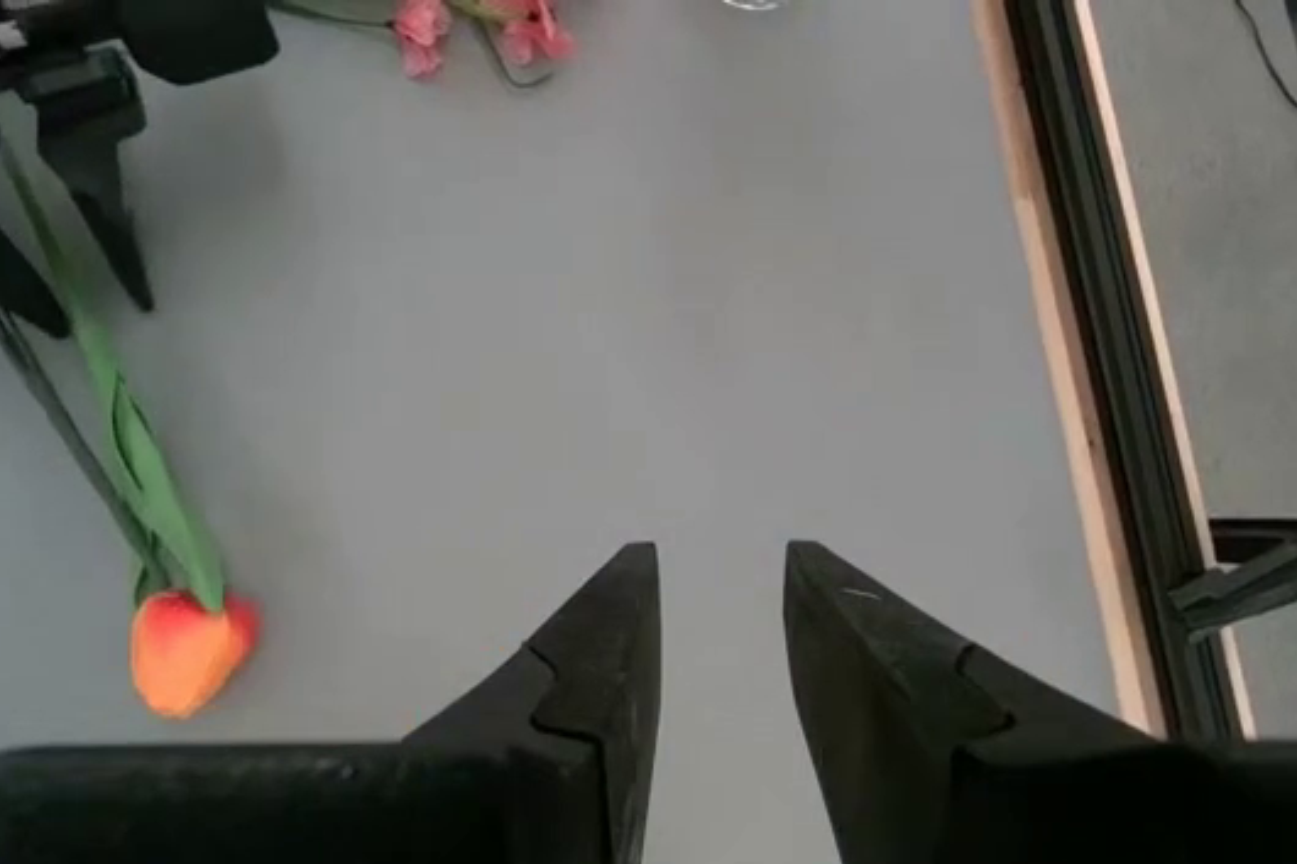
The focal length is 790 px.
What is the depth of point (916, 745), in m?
0.064
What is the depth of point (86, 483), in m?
0.278
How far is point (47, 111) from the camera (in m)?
0.227
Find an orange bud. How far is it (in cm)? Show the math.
Position in the image: (192, 644)
Endpoints: (187, 716), (197, 602)
Size in the image = √((197 − 187)² + (716 − 602)²) = 114 px
Actual size ≈ 3.7 cm
Depth = focal length × actual size / size in the image = 790 × 3.7 / 114 = 25.6 cm
